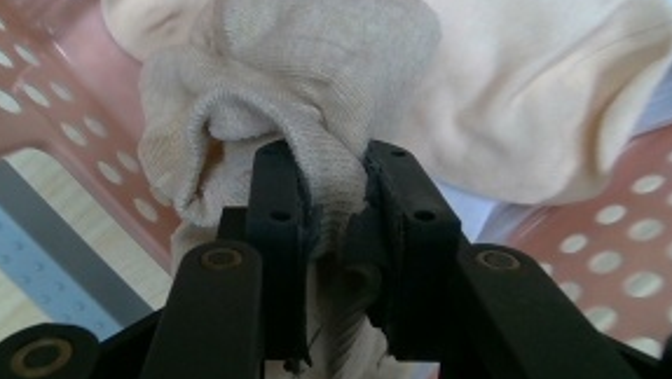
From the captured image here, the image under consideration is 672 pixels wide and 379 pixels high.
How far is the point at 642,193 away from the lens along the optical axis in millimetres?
175

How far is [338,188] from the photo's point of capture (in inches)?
3.74

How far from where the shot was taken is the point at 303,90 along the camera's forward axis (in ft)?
0.33

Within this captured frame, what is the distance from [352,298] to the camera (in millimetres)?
89

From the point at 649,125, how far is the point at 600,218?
0.126 ft

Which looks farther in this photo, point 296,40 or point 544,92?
point 544,92

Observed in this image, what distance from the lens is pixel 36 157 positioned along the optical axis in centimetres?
17.8

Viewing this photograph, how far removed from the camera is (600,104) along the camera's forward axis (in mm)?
169

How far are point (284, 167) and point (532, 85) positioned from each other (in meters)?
0.10

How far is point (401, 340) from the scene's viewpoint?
0.272ft

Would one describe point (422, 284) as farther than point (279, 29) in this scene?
No

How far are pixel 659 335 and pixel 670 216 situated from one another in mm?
43

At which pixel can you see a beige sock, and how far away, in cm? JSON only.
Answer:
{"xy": [293, 76], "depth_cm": 10.2}

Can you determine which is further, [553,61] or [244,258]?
[553,61]

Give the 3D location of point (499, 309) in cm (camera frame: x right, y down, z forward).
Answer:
(2.0, 1.5, 6.5)

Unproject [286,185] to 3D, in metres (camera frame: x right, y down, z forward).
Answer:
(-0.009, -0.001, 0.087)

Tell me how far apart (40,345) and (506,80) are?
5.73 inches

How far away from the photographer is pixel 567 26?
0.15 m
